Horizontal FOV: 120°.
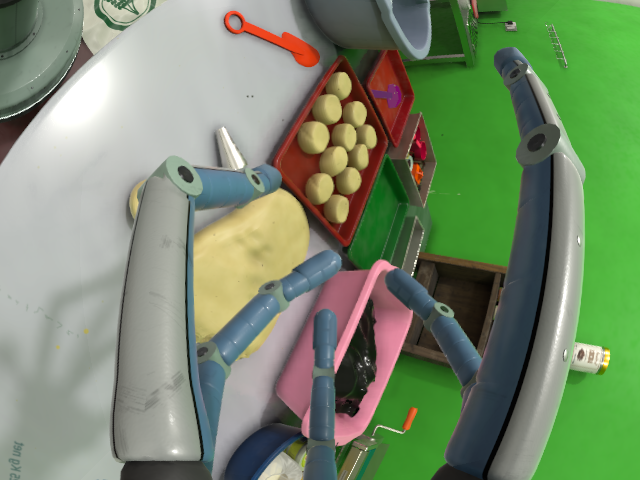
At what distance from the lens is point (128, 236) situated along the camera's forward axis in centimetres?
27.8

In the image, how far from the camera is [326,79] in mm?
452

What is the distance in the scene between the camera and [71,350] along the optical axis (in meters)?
0.229

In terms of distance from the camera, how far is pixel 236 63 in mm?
347

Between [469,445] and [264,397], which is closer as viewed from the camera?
[469,445]

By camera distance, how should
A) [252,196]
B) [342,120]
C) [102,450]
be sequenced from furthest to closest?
[342,120] > [102,450] > [252,196]

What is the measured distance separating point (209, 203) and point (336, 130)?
0.471 m

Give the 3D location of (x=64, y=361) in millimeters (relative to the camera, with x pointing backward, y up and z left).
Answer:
(-222, -126, 266)

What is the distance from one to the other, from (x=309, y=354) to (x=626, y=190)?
1292 mm

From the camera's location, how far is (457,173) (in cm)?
118.3

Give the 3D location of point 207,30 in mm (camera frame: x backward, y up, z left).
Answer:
(-300, 260, 140)

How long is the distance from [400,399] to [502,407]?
989mm

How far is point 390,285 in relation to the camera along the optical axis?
0.171 metres

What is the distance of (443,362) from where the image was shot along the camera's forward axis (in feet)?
2.458

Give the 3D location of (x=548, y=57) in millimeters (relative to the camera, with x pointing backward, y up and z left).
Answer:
(-1233, 1091, -1366)

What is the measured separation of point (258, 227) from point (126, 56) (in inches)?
10.10

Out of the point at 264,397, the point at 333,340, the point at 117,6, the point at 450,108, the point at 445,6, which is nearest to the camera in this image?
the point at 333,340

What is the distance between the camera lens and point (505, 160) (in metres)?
1.095

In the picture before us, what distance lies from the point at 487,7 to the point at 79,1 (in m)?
2.520

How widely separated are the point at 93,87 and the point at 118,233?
0.502ft

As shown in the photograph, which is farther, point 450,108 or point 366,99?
point 450,108

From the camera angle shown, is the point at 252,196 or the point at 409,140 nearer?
the point at 252,196

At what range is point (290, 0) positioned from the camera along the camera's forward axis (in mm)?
392
